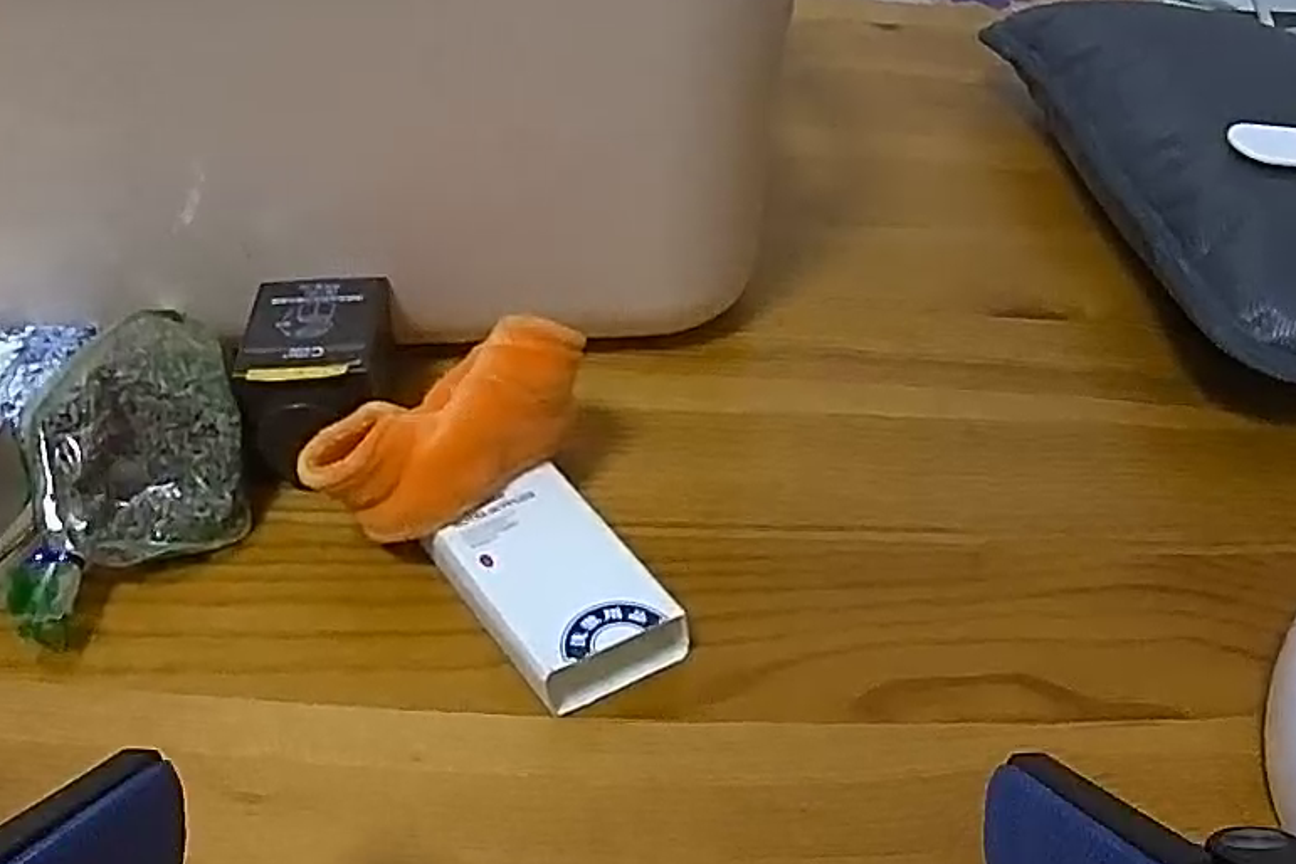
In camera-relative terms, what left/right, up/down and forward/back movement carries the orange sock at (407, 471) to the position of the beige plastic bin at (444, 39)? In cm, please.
0.5 to the right; 9.4 up; 0.7 forward

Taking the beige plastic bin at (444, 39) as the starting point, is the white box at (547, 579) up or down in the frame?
down

